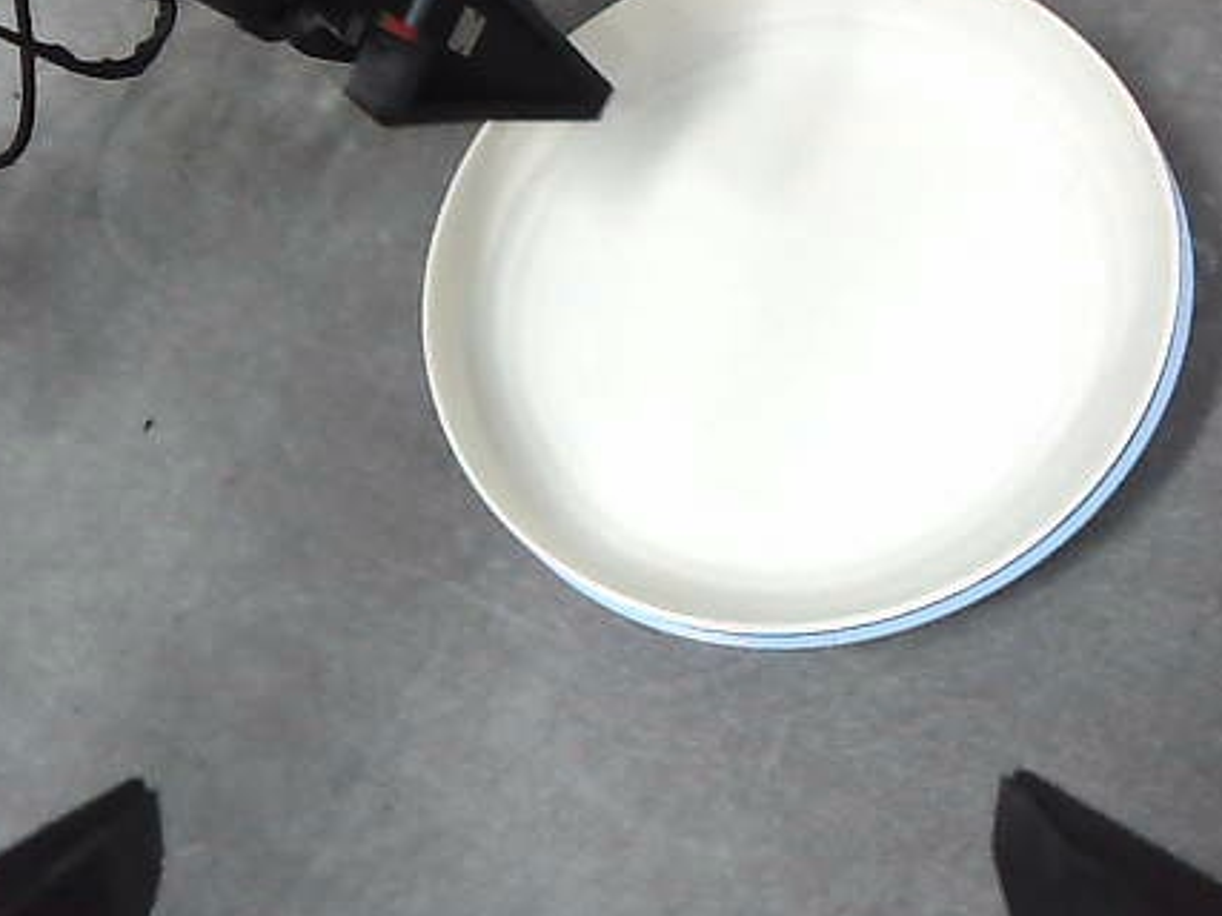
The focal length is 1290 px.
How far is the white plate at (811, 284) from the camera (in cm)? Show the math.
True size ~ 20.3 cm
Edges: (549, 567), (1072, 29)
Apparent size = sqrt((1072 - 549)**2 + (567 - 29)**2) = 750 px
Distance from the camera = focal length * true size / apparent size = 1290 * 20.3 / 750 = 34.9 cm
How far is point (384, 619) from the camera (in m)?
0.391
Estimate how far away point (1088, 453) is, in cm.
32.3
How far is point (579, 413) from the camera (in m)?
0.383
